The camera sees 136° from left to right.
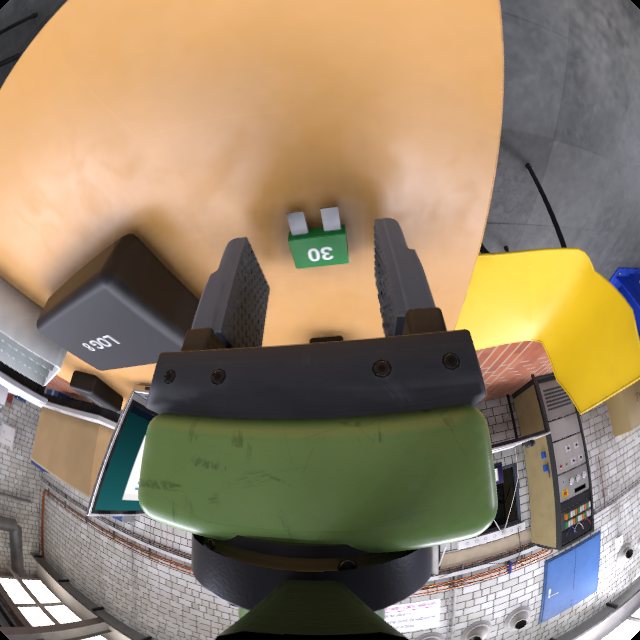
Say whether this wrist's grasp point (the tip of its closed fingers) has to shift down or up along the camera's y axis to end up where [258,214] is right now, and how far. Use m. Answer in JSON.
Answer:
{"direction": "up", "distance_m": 0.021}

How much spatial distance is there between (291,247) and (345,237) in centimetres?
2.7

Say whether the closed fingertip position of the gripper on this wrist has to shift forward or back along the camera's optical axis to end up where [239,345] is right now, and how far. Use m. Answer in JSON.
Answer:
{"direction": "back", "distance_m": 0.028}

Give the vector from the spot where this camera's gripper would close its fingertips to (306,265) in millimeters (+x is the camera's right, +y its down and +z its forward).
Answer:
(-5, 2, 13)

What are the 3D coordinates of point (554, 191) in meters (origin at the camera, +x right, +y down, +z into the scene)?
(0.979, -0.536, 0.726)

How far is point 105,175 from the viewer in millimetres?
91

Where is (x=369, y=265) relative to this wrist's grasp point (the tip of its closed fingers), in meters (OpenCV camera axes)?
(0.031, -0.001, 0.025)

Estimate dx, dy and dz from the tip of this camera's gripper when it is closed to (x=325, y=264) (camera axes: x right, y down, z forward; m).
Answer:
(0.005, 0.001, 0.012)

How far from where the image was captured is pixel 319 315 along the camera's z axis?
19.4 cm

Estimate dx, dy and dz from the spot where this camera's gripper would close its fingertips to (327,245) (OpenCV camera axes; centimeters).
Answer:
(0.6, -0.6, 0.1)

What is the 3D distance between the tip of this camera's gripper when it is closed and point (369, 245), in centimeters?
3.3

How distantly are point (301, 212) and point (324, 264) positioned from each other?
0.032m

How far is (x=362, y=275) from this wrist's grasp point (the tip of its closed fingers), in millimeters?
42

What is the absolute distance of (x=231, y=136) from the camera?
8.8 centimetres

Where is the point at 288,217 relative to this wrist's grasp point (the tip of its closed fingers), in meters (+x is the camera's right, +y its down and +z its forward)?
(-0.013, -0.017, -0.009)

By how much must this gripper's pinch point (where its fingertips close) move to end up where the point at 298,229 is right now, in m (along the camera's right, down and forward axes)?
(-0.008, -0.013, -0.003)

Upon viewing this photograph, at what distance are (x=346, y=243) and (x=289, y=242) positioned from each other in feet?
0.092

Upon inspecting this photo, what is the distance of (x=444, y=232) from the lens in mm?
129

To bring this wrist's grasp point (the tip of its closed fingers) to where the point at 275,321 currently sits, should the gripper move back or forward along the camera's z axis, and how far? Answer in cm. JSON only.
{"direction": "forward", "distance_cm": 7.3}

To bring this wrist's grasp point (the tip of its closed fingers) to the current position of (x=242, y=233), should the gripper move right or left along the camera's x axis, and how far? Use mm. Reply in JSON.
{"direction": "left", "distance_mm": 39}
